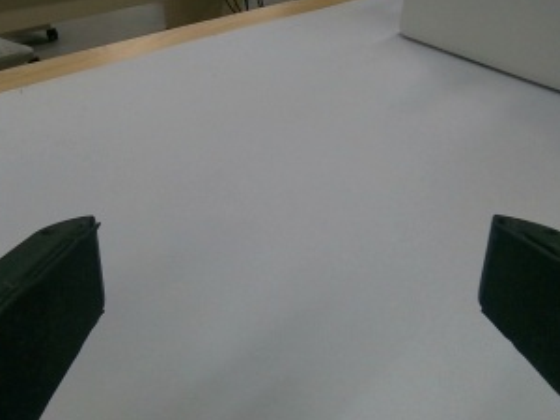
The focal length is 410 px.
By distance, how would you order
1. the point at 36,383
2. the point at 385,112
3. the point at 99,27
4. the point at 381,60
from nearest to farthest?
the point at 36,383 → the point at 385,112 → the point at 381,60 → the point at 99,27

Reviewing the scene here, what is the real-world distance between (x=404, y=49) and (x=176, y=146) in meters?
0.29

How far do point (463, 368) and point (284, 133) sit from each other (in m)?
0.20

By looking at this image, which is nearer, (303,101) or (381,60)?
(303,101)

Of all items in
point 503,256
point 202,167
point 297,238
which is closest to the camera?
point 503,256

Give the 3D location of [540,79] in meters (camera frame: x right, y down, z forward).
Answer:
(0.239, -0.121, 0.390)

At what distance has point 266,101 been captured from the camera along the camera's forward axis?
34.6 centimetres

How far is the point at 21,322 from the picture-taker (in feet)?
0.20

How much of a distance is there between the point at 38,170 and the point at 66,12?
127.4 centimetres

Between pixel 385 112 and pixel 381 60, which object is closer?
pixel 385 112

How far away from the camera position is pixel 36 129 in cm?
29.4

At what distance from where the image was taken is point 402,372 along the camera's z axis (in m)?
0.18

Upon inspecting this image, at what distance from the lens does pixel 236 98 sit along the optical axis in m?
0.35

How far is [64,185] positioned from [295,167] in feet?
0.50

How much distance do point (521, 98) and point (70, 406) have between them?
1.353 ft

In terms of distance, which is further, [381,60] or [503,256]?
[381,60]

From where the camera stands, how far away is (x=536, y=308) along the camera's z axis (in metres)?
0.08

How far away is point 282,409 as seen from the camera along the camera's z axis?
0.534ft

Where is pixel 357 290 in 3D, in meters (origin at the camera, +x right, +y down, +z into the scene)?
(0.039, 0.041, 0.209)

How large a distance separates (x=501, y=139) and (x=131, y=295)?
292mm

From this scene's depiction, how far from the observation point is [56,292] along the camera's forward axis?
0.230 ft

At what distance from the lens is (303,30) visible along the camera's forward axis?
47.2cm

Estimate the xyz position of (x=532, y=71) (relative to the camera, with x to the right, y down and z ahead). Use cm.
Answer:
(23.4, -12.8, 39.2)
